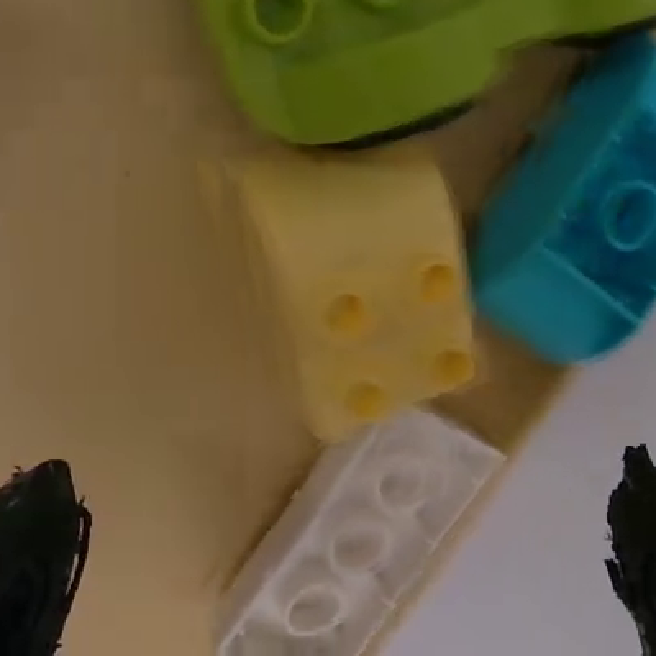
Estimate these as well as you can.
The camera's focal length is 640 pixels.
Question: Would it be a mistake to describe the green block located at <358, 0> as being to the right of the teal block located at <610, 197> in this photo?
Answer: Yes

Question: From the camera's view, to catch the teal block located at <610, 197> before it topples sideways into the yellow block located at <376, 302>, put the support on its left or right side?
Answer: Left

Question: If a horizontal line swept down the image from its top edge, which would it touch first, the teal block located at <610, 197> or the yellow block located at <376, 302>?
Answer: The teal block

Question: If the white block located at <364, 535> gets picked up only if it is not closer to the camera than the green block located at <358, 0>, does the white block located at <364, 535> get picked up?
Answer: Yes

